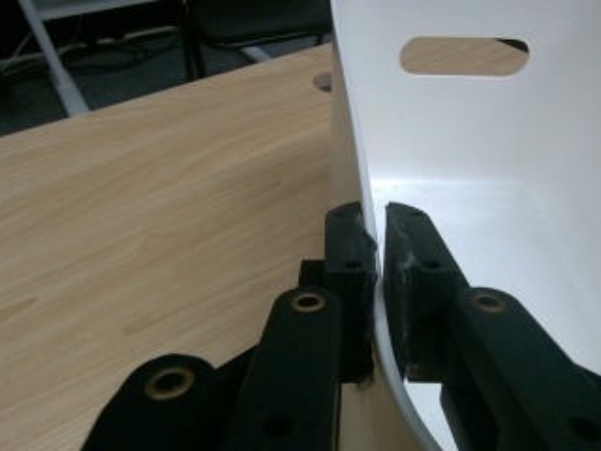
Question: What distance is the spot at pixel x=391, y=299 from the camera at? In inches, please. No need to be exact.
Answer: 3

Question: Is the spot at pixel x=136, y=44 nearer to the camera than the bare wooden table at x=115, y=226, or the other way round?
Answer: bare wooden table at x=115, y=226

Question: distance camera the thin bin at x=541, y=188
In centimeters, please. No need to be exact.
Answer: 28

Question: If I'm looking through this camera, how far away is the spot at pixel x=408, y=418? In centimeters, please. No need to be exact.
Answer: 6

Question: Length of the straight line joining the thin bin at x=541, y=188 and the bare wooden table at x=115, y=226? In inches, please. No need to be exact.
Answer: 12

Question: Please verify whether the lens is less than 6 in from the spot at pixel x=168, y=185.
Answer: No

